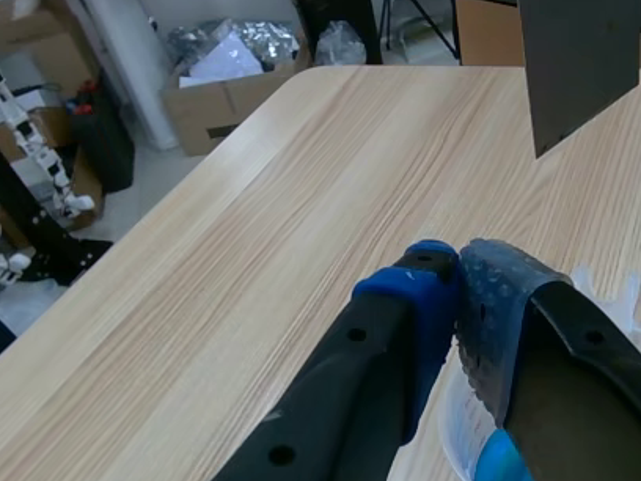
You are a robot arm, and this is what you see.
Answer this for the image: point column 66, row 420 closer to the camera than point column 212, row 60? Yes
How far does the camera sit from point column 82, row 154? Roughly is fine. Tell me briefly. 2.2 m from the camera.
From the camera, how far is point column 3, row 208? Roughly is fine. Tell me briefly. 1.8 m from the camera.
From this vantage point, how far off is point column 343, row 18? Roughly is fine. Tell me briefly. The camera is 2.3 m from point column 343, row 18.
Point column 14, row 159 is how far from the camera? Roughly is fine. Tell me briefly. Around 2.0 m.
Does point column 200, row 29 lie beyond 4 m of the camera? No
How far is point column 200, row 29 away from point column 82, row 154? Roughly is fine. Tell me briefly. My estimate is 0.7 m.
